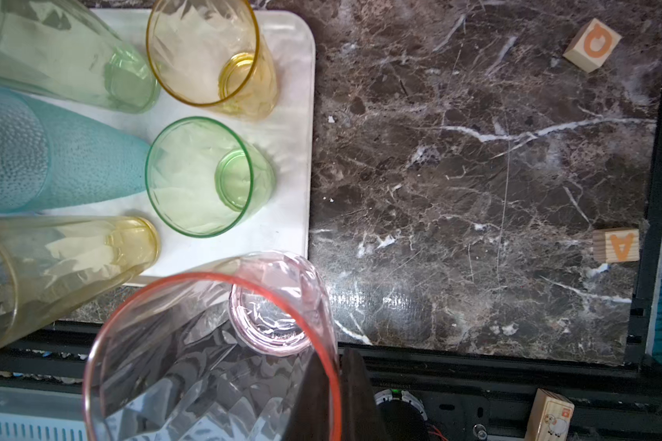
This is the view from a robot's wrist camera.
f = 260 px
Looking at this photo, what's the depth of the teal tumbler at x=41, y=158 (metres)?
0.175 m
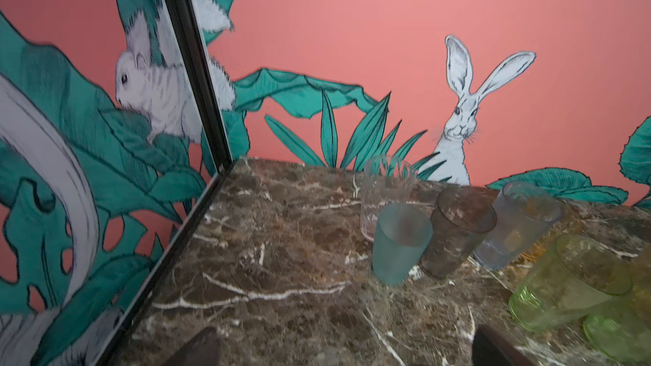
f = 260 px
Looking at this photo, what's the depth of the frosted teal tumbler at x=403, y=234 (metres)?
0.363 m
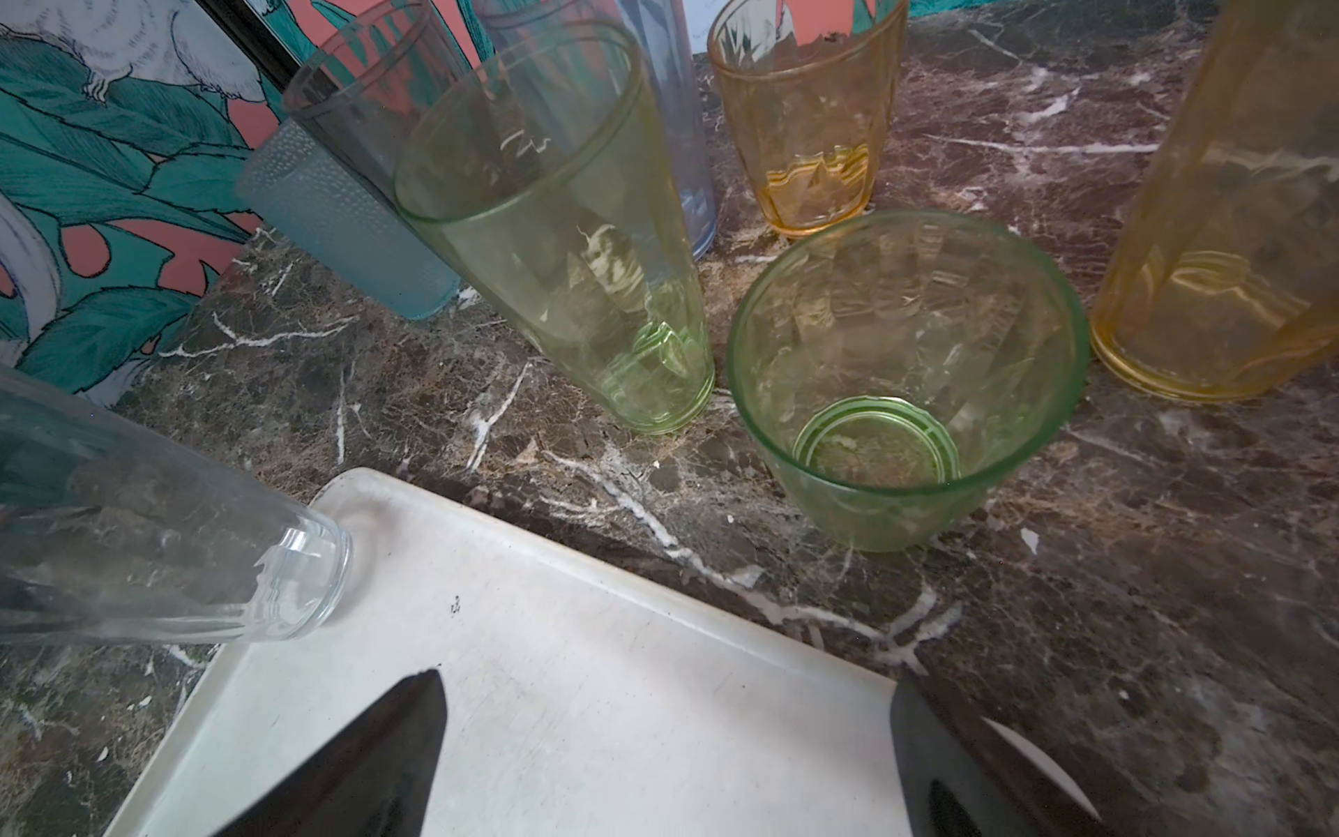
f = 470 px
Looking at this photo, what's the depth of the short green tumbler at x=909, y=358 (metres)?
0.178 m
